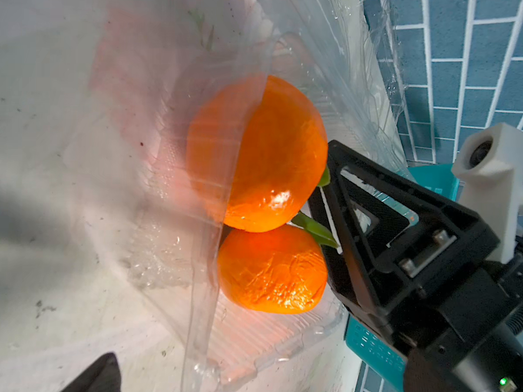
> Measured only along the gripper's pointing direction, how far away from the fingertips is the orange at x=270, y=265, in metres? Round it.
0.04 metres
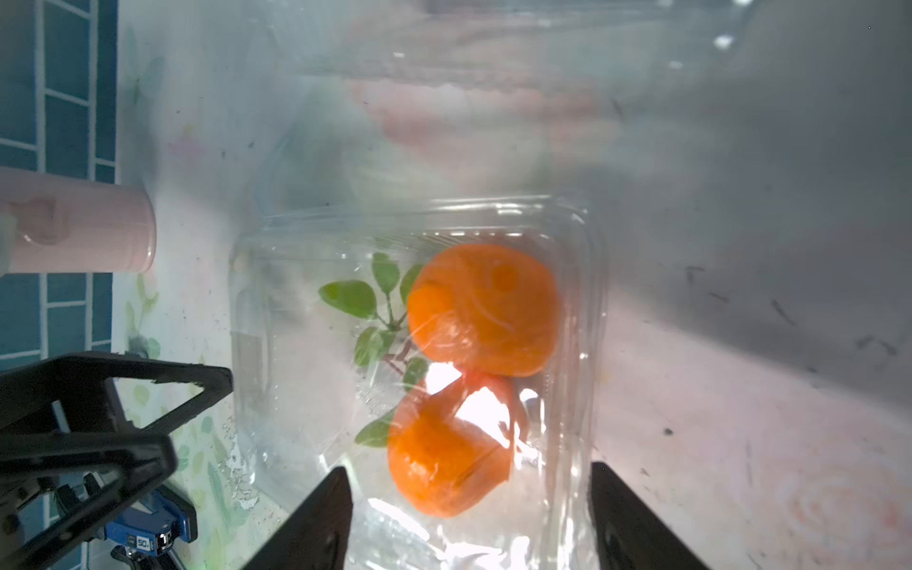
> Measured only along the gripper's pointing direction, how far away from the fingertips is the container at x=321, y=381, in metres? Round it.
0.13 metres
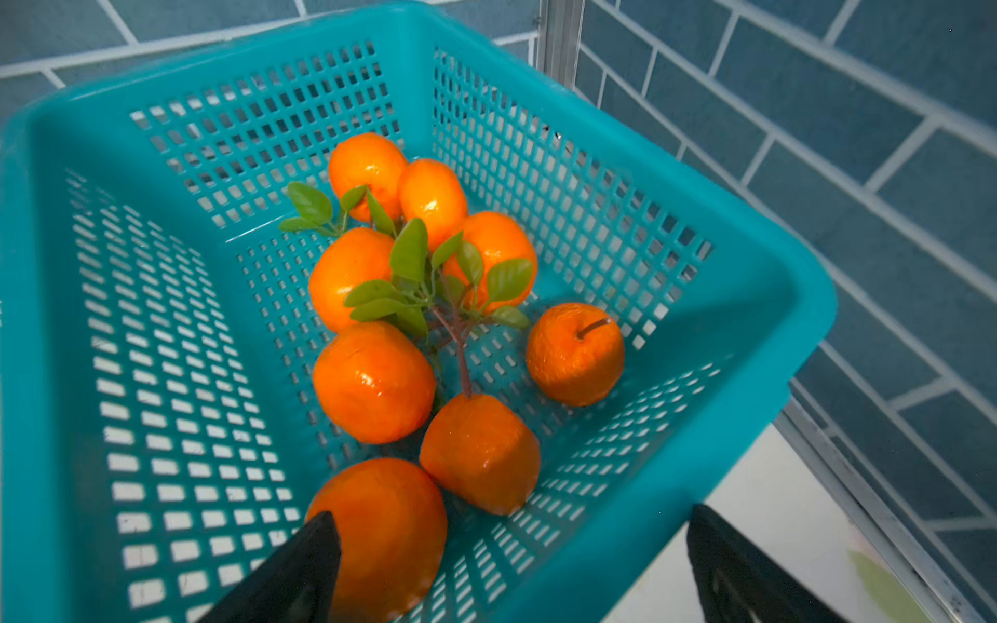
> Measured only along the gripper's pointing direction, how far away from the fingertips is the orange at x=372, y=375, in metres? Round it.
0.07 metres
